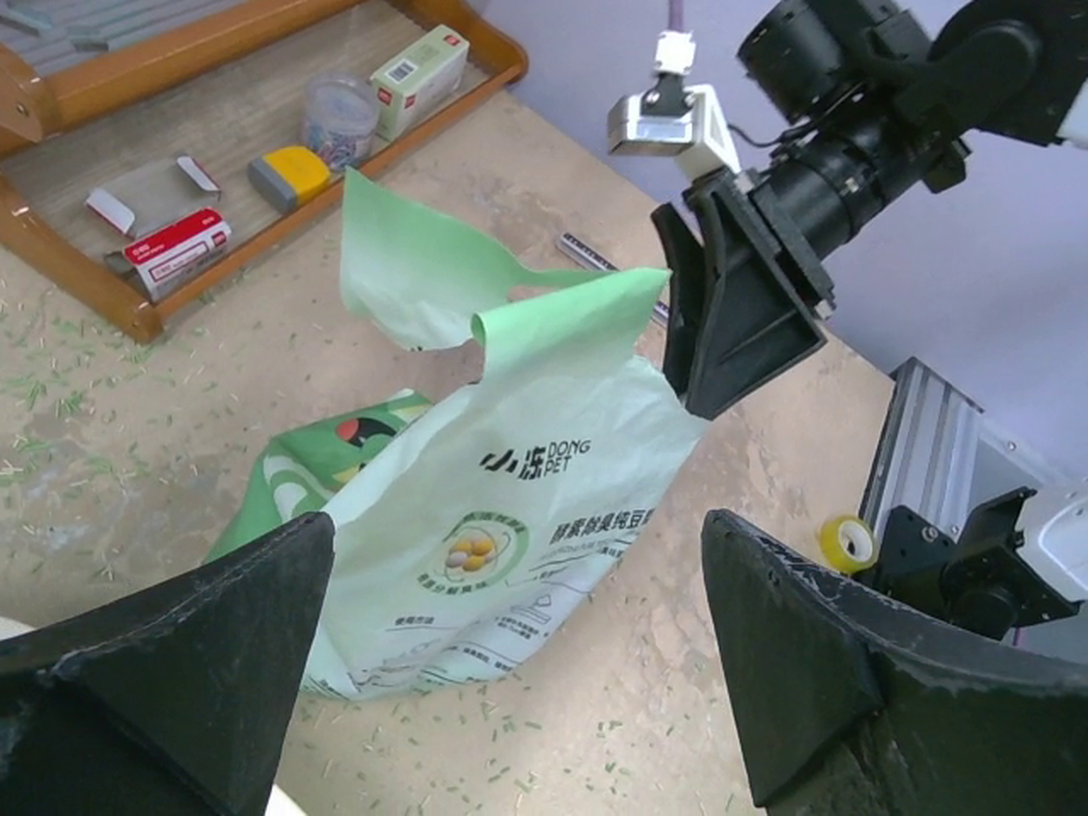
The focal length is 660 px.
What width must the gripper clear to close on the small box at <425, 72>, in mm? 55 millimeters.
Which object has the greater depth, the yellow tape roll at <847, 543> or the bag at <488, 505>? The yellow tape roll.
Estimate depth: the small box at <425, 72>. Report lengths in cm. 58.1 centimeters.
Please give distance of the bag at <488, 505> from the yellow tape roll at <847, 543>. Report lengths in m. 0.421 meters.
